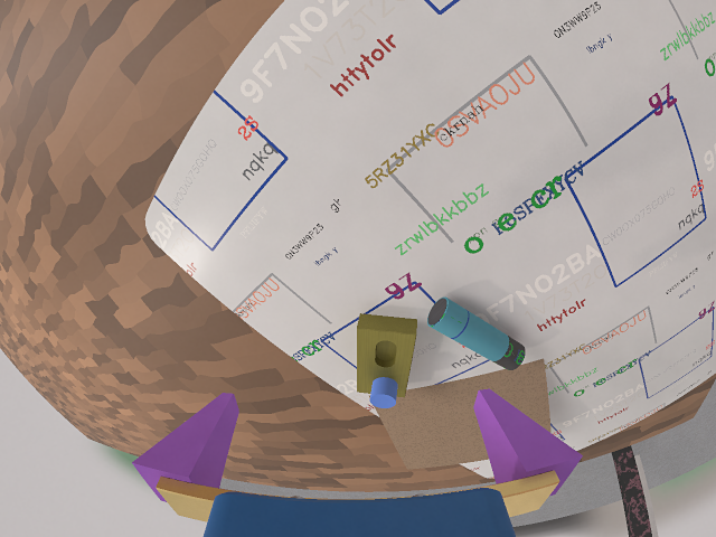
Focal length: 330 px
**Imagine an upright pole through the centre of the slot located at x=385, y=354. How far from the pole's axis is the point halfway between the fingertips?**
approx. 3 cm

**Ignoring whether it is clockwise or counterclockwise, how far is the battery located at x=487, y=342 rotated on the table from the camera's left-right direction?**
approx. 30 deg

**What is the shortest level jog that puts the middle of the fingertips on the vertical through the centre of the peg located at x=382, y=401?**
approx. 6 cm

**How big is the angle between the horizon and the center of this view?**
approx. 55 deg

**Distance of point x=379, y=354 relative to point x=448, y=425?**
approx. 10 cm

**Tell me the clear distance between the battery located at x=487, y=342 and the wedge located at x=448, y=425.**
approx. 2 cm

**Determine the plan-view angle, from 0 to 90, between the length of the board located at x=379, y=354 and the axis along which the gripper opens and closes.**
approx. 90 deg

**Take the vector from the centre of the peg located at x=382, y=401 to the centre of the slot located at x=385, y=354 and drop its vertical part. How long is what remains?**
approx. 3 cm

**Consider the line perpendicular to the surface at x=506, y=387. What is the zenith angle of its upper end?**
approx. 15 deg

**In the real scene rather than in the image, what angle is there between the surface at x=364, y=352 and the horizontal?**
approx. 0 deg

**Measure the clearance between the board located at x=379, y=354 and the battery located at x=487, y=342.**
approx. 1 cm

